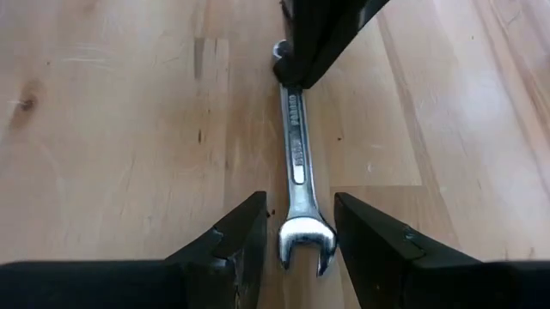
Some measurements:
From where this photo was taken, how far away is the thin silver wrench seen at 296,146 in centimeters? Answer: 12.1 cm
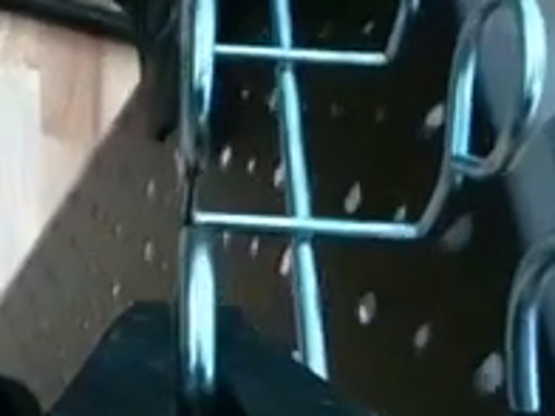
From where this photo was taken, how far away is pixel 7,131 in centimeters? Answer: 66.2 cm
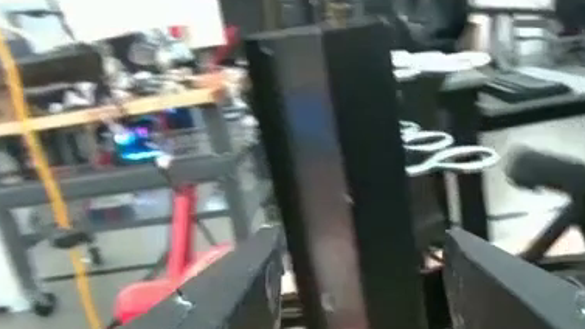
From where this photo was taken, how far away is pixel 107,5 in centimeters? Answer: 204.9 cm
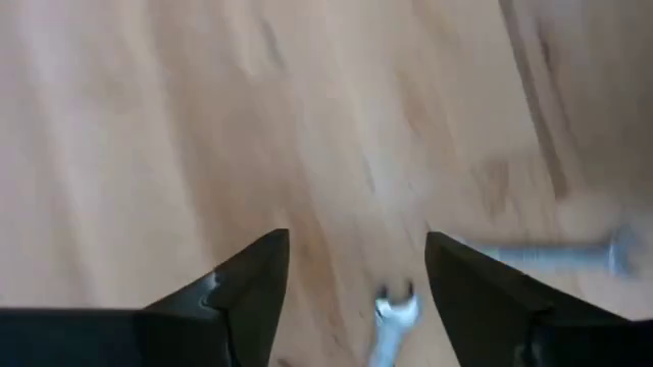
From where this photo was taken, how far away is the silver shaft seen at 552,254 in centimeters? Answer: 16.0 cm
